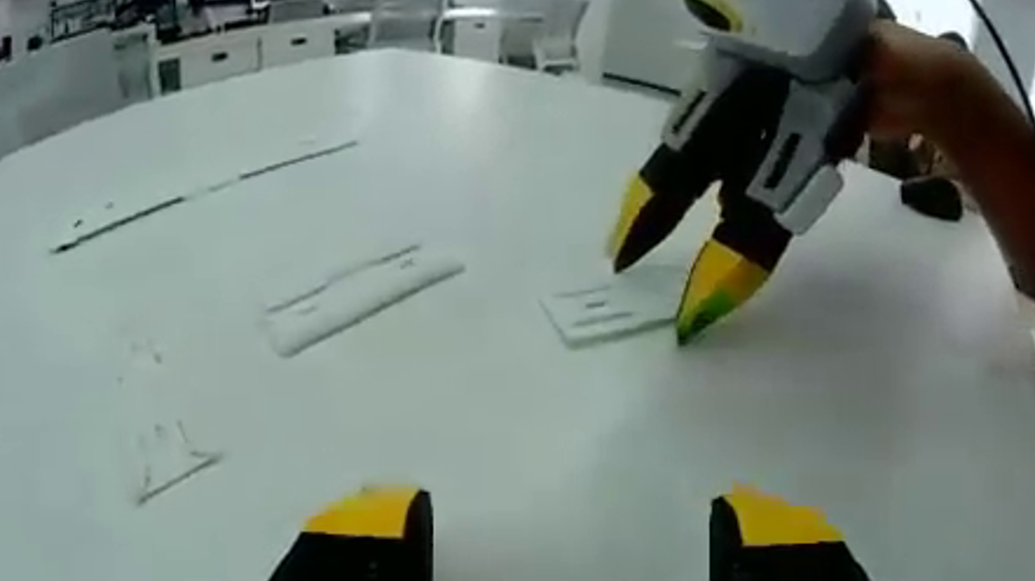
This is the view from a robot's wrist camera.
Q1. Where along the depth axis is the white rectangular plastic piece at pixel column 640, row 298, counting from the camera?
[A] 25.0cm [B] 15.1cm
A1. A

